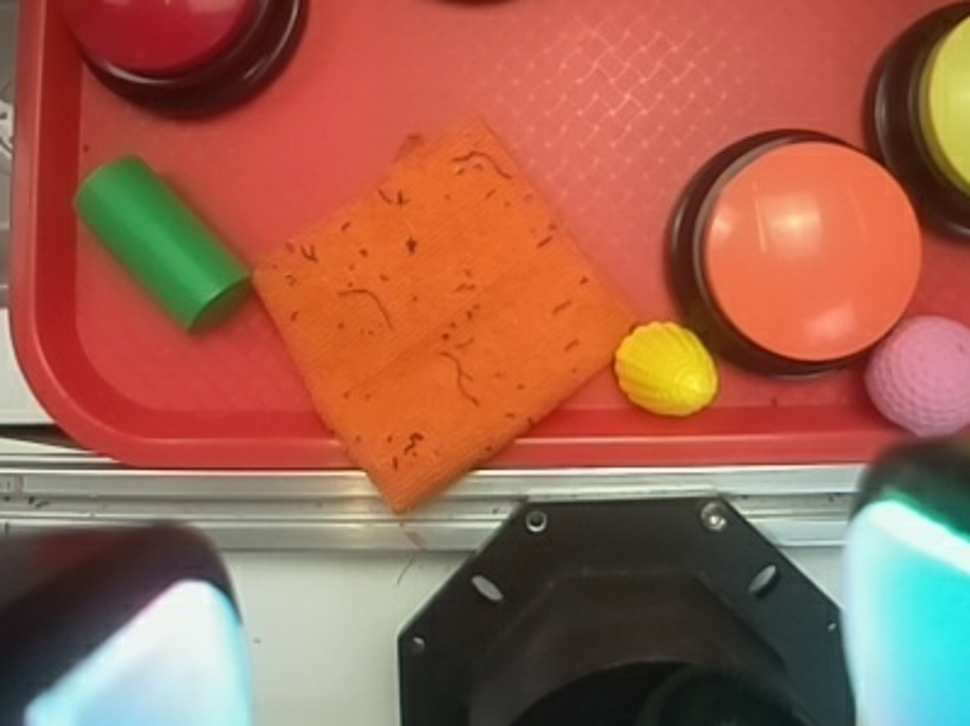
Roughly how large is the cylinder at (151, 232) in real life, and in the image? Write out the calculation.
Real size ≈ 6.4 cm
Edge pixels: (94, 170), (226, 314)
Size in the image = √((226 − 94)² + (314 − 170)²) = 195 px
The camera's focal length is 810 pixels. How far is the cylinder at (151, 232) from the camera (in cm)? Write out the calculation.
Distance = focal length × real size ÷ size in the image = 810 × 6.4 ÷ 195 = 26.6 cm
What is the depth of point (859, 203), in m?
0.261
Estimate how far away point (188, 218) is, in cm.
26.7
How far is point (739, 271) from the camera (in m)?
0.262
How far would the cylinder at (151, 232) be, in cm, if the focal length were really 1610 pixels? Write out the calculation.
Distance = focal length × real size ÷ size in the image = 1610 × 6.4 ÷ 195 = 52.8 cm
